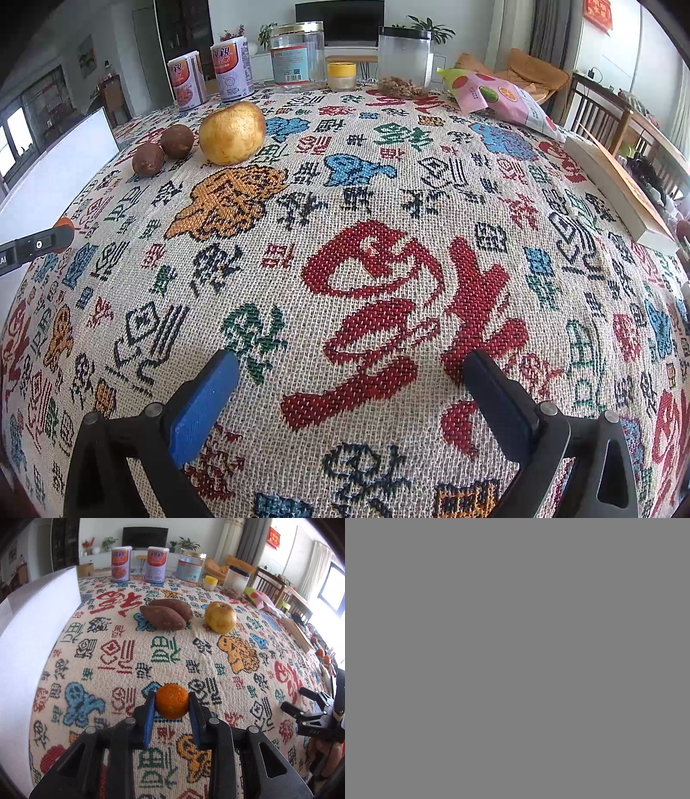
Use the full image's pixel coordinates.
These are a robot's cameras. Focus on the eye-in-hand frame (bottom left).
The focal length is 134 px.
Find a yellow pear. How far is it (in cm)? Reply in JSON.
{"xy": [220, 617], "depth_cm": 21.4}
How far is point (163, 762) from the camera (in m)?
0.105
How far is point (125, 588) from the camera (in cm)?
31.3
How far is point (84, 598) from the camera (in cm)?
26.8
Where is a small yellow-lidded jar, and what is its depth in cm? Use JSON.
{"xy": [211, 583], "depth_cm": 38.1}
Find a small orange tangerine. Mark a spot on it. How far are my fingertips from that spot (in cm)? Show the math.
Where the fingertips would meet: at (170, 695), depth ≈ 13.1 cm
Small orange tangerine: at (172, 701), depth ≈ 10.3 cm
Forward = object depth − fingertip depth = 10.3 − 13.1 = -2.8 cm
Right of the fingertips ≈ 0.1 cm
Down from the fingertips ≈ -0.3 cm
Straight-line distance = √(forward² + right² + down²) = √((-2.8)² + 0.1² + (-0.3)²) = 2.8 cm
